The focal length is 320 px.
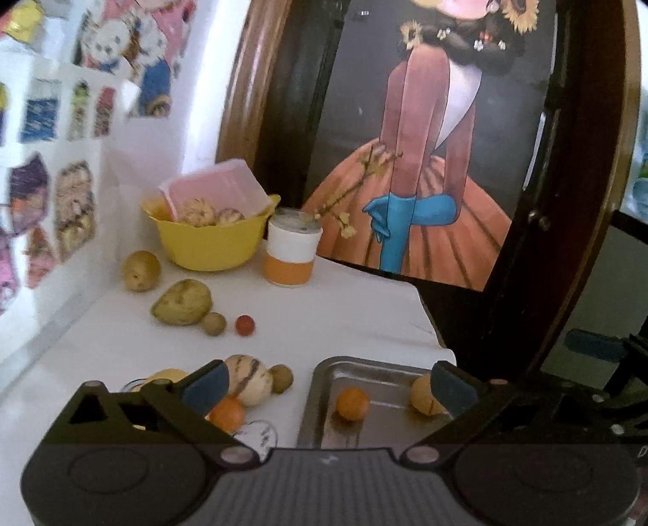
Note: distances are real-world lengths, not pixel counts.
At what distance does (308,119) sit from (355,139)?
4.93 inches

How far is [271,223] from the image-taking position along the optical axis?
457mm

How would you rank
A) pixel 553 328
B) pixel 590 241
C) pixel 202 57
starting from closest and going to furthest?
pixel 202 57, pixel 590 241, pixel 553 328

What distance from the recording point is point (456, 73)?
25.70 inches

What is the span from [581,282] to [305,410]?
2.502 ft

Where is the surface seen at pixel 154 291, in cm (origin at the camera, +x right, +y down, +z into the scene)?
(-23.4, 3.5, 39.2)

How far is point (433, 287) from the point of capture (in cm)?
88.5

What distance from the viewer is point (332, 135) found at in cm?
73.1

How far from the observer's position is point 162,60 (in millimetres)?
349

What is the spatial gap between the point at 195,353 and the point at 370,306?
0.908 ft

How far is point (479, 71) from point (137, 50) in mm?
770

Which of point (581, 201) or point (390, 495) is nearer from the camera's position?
point (390, 495)

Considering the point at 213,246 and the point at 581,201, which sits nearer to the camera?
the point at 213,246

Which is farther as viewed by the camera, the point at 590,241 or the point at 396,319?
the point at 590,241

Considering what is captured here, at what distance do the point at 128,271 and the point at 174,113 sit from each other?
0.910ft

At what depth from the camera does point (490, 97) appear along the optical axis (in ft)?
2.200

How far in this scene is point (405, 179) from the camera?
768 millimetres

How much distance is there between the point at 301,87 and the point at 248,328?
23.84 inches

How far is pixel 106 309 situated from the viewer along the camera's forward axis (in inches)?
12.87

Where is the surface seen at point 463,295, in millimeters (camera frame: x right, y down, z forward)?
(426, 94, 896)

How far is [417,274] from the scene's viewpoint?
2.847 feet

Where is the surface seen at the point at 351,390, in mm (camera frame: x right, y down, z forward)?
(26, 118, 276)

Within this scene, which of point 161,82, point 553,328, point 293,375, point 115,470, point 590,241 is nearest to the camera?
point 115,470
